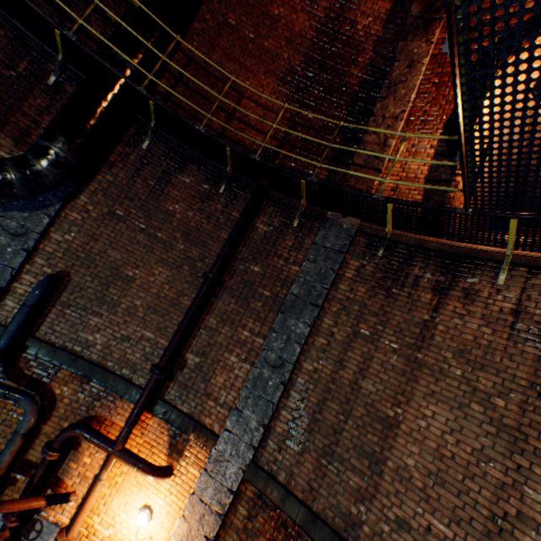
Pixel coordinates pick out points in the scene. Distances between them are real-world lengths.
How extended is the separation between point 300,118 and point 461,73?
13.9 feet

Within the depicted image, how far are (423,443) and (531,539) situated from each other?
4.01 ft

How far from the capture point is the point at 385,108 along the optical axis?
5707 mm

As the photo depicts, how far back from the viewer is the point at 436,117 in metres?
5.46

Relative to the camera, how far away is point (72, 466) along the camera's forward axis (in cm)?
508

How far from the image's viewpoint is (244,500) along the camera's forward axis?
4.59 meters

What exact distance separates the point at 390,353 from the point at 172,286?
439 centimetres

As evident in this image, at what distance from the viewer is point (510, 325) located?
3.90 metres

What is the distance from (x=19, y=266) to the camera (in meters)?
4.98

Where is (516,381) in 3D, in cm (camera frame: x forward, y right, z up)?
(361, 328, -148)

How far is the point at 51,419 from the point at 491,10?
8097 millimetres

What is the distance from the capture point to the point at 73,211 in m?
5.44

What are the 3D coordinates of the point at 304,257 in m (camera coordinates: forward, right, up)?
(5.72, 0.72, 0.28)

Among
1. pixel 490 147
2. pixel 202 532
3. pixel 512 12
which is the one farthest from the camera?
pixel 512 12

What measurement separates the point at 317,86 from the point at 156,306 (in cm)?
611

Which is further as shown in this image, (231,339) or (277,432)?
(231,339)

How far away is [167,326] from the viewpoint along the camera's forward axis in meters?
5.61

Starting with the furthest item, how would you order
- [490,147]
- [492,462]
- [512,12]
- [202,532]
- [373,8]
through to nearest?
[373,8]
[512,12]
[202,532]
[492,462]
[490,147]

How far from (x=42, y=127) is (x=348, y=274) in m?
6.56

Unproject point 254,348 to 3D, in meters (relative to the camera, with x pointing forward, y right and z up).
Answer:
(5.38, -0.33, -1.55)

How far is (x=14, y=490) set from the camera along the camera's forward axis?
4922 millimetres

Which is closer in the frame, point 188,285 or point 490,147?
point 490,147

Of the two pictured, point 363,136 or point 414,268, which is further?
point 363,136
